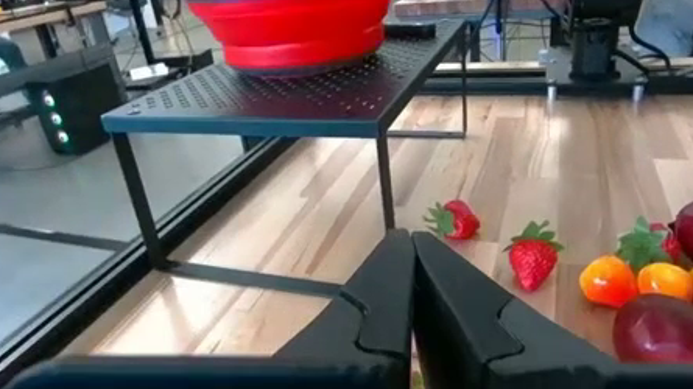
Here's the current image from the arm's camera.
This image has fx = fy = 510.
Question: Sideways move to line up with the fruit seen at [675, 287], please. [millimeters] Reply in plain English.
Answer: Seen from the wrist camera, the fruit seen at [675, 287] is offset from the fingertips by 180 mm right.

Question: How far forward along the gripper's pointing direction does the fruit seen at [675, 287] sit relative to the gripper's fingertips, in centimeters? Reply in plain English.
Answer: Looking down the gripper's axis, the fingertips are behind the fruit seen at [675, 287] by 17.1 cm.

